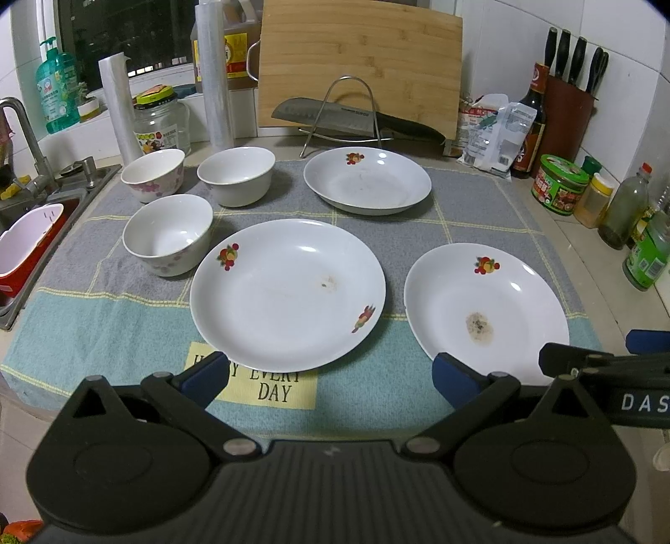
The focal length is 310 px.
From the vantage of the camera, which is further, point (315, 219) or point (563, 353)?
point (315, 219)

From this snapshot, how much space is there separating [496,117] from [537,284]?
1.128 ft

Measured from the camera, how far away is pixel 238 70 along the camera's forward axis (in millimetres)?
478

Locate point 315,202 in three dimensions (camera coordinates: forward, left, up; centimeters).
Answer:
(41.4, 2.4, 10.5)

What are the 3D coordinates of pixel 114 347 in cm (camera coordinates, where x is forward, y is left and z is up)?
(25.1, 21.8, -6.8)

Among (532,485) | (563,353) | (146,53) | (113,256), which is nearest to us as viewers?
(532,485)

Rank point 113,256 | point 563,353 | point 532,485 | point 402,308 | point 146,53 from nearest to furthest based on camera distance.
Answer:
1. point 532,485
2. point 563,353
3. point 402,308
4. point 113,256
5. point 146,53

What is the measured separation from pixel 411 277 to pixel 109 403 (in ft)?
0.865

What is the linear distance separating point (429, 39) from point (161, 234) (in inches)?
20.67

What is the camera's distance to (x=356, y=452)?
5.5 cm

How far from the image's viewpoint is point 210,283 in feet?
0.940

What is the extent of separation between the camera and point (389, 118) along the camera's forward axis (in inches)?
18.10

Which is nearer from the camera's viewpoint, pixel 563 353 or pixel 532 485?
pixel 532 485

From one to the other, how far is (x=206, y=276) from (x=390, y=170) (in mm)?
327

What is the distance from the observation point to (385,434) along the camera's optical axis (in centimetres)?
21.8

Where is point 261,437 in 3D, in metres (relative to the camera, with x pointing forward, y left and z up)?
(0.213, 0.054, -0.120)

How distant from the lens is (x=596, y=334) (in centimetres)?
27.6

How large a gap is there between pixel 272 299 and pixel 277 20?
0.469 metres

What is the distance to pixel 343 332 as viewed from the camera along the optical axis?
10.59 inches

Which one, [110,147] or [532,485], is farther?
[110,147]

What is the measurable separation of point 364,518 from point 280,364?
0.206 metres

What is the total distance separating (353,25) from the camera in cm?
39.2

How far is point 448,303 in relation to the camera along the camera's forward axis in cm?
29.8
